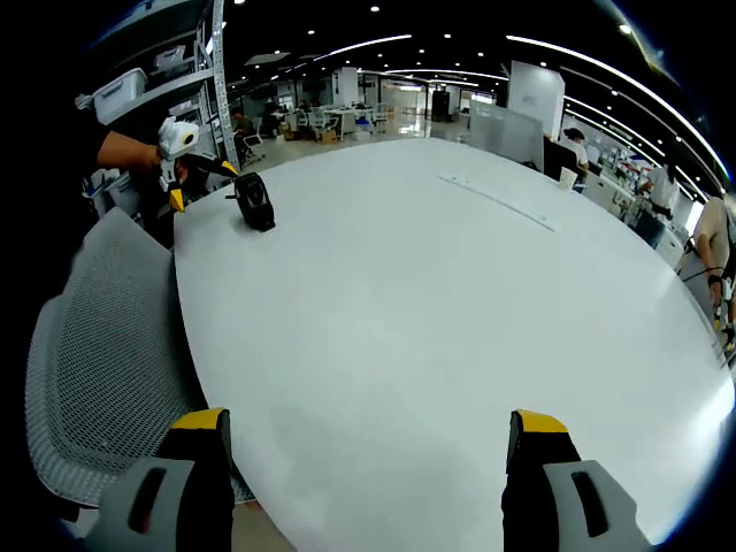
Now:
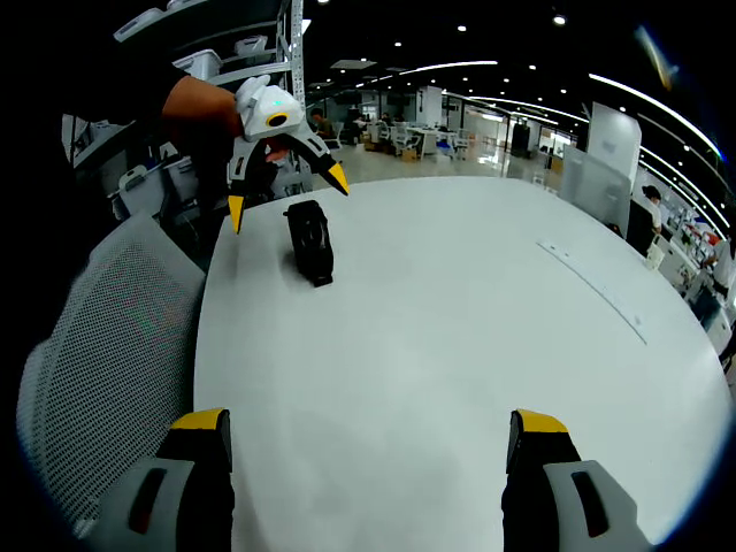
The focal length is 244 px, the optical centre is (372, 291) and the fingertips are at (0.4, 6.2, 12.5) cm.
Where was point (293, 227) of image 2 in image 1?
[240, 190]
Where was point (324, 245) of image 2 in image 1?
[265, 201]
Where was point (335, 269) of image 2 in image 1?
[276, 219]
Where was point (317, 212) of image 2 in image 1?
[257, 179]
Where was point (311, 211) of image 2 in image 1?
[252, 178]
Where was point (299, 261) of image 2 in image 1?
[247, 217]
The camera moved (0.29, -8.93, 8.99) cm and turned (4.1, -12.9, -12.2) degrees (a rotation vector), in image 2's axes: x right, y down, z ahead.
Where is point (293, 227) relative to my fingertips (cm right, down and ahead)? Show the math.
Match in image 1: (240, 190)
Lens distortion: too large to triangulate
Estimated depth ≈ 29.2 cm
Right of the camera ≈ -10.0 cm
Down from the camera ≈ -8.2 cm
From the fingertips = (right, down, depth) - fingertips = (-10.0, -8.2, 29.2) - (0.4, 6.2, 12.5) = (-10.4, -14.4, 16.7) cm
Would closing now pinch that exact spot? no
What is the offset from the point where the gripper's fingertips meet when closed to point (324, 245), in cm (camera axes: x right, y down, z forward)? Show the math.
Match in image 1: (265, 201)
Lens distortion: too large to triangulate
Estimated depth ≈ 29.1 cm
Right of the camera ≈ -5.8 cm
Down from the camera ≈ -5.7 cm
From the fingertips = (right, down, depth) - fingertips = (-5.8, -5.7, 29.1) - (0.4, 6.2, 12.5) = (-6.2, -11.9, 16.6) cm
Would closing now pinch that exact spot? no
